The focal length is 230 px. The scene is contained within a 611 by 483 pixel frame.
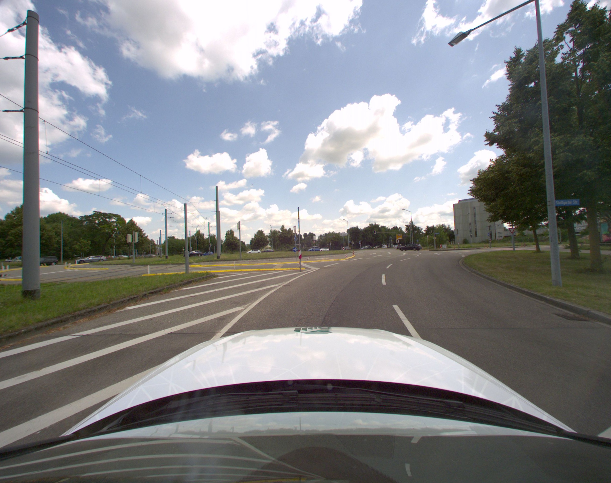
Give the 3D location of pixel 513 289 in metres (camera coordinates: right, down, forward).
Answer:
(6.71, 1.59, 7.52)

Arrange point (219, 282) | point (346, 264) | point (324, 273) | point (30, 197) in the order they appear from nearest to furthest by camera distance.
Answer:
point (30, 197)
point (219, 282)
point (324, 273)
point (346, 264)

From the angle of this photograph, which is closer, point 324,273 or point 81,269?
point 324,273

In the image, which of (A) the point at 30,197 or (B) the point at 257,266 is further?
(B) the point at 257,266

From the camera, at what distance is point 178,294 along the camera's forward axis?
290 inches

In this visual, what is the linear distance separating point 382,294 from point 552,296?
430cm

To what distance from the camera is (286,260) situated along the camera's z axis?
2257cm

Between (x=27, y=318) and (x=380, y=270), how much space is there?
13062 millimetres

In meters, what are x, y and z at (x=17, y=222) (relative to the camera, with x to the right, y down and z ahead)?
(-54.80, -3.20, 42.89)

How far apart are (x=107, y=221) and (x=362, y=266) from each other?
76.2 m

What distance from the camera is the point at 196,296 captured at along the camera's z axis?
7107 millimetres

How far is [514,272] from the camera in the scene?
1068 cm

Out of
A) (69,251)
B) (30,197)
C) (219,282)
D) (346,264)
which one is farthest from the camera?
(69,251)

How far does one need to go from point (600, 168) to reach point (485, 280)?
532 centimetres

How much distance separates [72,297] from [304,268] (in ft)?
33.8

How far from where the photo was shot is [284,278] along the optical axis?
1071 centimetres

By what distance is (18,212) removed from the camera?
1741 inches

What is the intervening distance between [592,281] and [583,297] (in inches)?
165

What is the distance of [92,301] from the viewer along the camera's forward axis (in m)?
5.68

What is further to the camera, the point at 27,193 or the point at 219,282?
the point at 219,282

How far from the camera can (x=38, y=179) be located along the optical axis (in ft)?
22.1

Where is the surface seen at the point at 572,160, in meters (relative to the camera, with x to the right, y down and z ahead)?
(9.57, -2.88, 8.33)

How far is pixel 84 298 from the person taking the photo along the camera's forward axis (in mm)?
6059
